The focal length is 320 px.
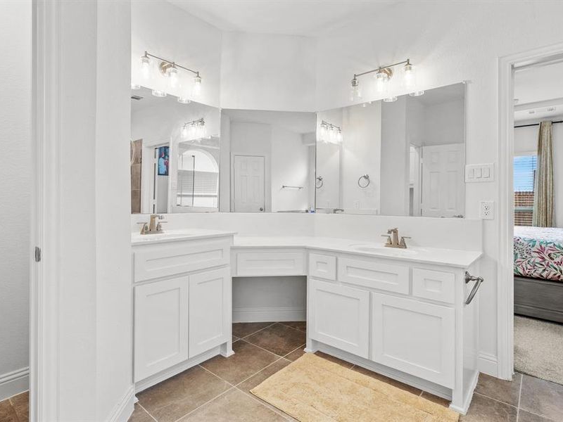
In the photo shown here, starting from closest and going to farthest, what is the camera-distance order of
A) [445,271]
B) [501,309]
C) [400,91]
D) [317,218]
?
[445,271] → [501,309] → [400,91] → [317,218]

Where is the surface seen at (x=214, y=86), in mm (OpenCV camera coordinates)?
(-584, -1098, 2869)

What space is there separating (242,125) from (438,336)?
2.23 meters

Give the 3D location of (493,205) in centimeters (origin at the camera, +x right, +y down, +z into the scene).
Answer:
(138, -3, 208)

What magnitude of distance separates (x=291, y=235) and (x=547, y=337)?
7.40 feet

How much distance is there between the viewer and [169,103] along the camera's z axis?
8.43ft

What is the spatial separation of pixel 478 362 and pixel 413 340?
67cm

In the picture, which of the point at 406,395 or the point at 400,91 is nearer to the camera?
the point at 406,395

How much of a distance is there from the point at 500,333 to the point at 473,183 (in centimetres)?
99

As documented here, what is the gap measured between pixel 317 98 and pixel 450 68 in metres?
1.13

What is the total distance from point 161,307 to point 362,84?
90.5 inches

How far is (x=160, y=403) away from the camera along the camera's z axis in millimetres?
1793

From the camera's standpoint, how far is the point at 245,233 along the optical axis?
293 cm

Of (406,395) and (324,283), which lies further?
(324,283)

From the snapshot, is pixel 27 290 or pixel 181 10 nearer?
pixel 27 290

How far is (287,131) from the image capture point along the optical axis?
2.99 meters

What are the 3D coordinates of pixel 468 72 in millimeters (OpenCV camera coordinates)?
(1279, -946, 2199)

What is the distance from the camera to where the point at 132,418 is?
1670mm

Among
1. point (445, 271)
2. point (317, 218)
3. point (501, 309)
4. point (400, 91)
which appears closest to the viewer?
point (445, 271)

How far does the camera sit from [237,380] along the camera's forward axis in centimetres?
201

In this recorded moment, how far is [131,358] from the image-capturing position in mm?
1788

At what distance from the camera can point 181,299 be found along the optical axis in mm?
2016

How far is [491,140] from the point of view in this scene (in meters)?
2.09
